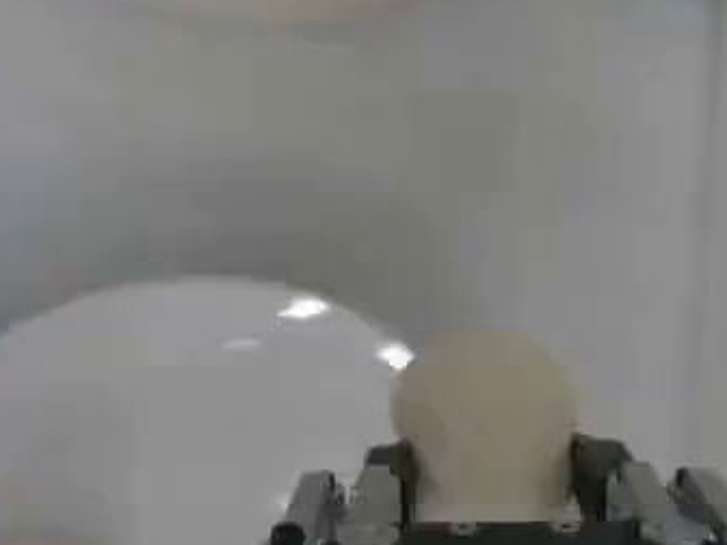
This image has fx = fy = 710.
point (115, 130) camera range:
0.36 m
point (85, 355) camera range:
0.34 m
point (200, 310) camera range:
0.35 m
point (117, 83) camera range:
0.37 m
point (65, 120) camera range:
0.36 m
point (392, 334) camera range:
0.39 m
